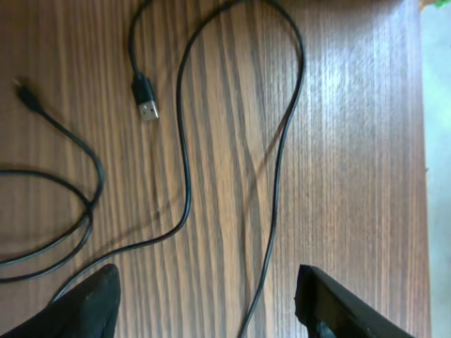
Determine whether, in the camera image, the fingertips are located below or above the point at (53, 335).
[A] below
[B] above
[B]

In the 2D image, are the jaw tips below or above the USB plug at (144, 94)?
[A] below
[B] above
[A]

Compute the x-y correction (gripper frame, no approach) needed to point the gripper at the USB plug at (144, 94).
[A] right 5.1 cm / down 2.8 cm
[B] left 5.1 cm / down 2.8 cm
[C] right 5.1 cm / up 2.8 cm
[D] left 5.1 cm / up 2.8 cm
[D]

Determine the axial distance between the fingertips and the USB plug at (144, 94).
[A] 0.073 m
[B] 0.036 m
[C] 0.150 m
[C]

